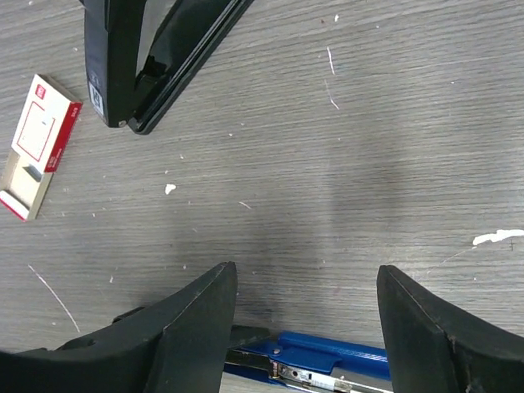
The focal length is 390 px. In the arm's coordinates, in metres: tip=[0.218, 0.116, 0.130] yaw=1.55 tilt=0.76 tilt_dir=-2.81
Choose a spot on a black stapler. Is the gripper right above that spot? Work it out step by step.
Black stapler: pixel (144, 54)
Spot straight below the gripper: (365, 224)
Gap right in the image ≈ -0.130 m
Gap up in the image ≈ 0.106 m
Image right, in the arm's axes = (cos(yaw), sin(yaw)) = (cos(1.55), sin(1.55)) = (0.021, 1.000)
Image up, in the arm's axes = (-sin(yaw), cos(yaw)) = (-1.000, 0.021)
Move = gap right × image right + gap up × image up = -0.130 × (0.021, 1.000) + 0.106 × (-1.000, 0.021) = (-0.109, -0.128) m
Goal = tip + move = (0.218, 0.116) + (-0.109, -0.128) = (0.109, -0.012) m
Length of the move = √((-0.109)² + (-0.128)²) = 0.168 m
Lined up (within 0.02 m)? 0.168 ≥ 0.02, so no
